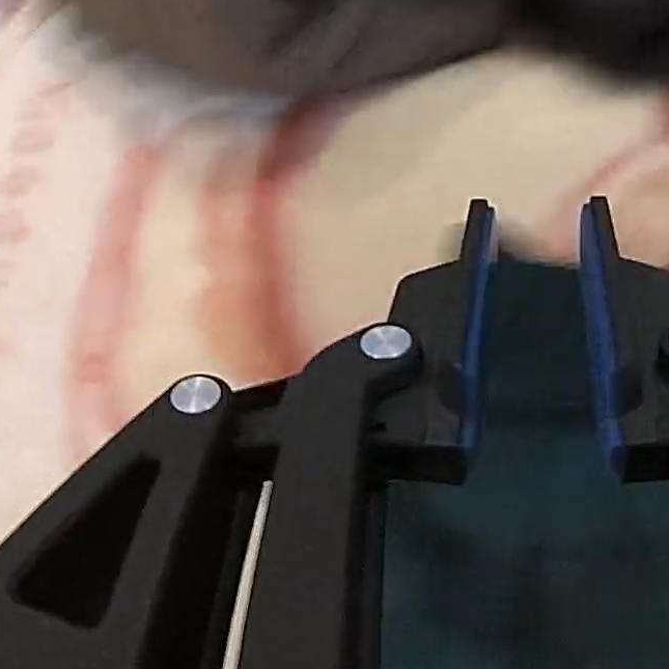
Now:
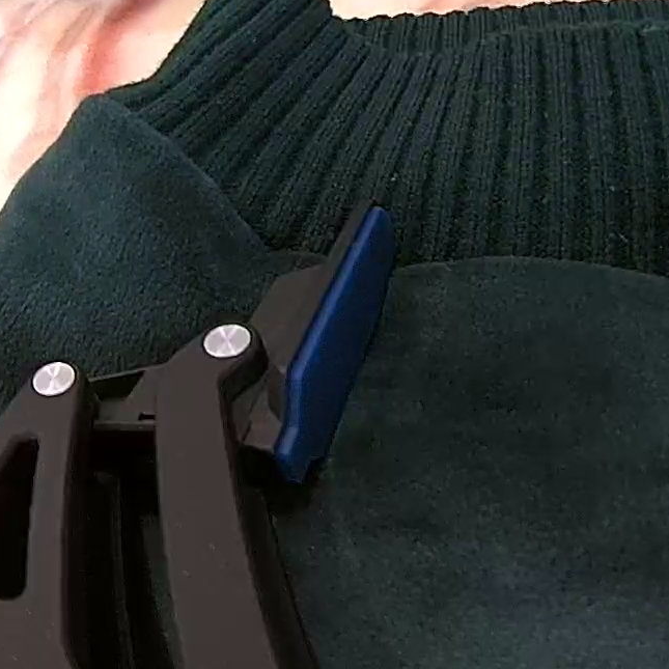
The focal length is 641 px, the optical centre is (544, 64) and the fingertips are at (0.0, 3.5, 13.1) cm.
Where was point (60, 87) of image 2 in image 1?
[224, 242]
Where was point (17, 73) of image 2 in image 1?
[165, 206]
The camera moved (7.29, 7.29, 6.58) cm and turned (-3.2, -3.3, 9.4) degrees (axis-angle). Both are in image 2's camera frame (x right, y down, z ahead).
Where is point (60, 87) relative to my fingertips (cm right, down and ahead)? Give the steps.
Match in image 1: (224, 242)
Lens distortion: too large to triangulate
Depth ~ 19.1 cm
Right of the camera ~ -18.3 cm
Down from the camera ~ 0.9 cm
From the fingertips = (right, down, depth) - fingertips = (-18.3, 0.9, 19.1) - (0.0, 3.5, 13.1) = (-18.3, -2.6, 6.0) cm
Between the fingers? no
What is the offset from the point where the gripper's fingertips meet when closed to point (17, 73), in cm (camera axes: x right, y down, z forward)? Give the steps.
Match in image 1: (165, 206)
Lens distortion: too large to triangulate
Depth ~ 20.1 cm
Right of the camera ~ -22.2 cm
Down from the camera ~ 0.4 cm
From the fingertips = (right, down, depth) - fingertips = (-22.2, 0.4, 20.1) - (0.0, 3.5, 13.1) = (-22.2, -3.1, 7.0) cm
Between the fingers? no
